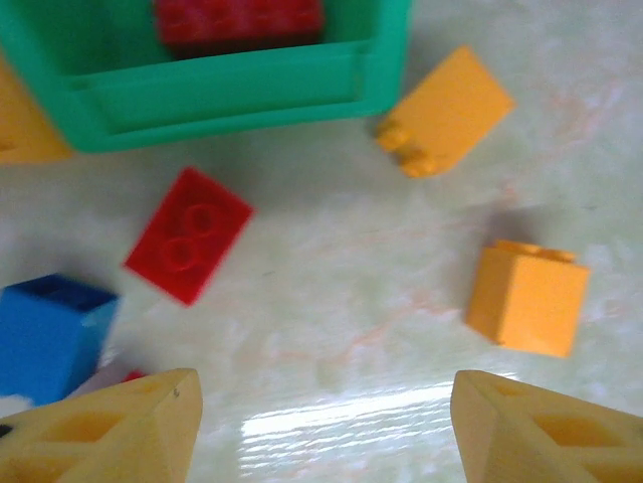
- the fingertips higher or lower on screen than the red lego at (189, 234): lower
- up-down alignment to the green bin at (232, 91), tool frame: up: 0.051m
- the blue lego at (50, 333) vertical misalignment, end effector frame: down: 0.029m
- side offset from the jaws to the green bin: left: 0.033m
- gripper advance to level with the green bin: 0.075m
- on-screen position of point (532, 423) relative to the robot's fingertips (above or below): below
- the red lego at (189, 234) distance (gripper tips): 0.090m
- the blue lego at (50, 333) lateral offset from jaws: left: 0.104m
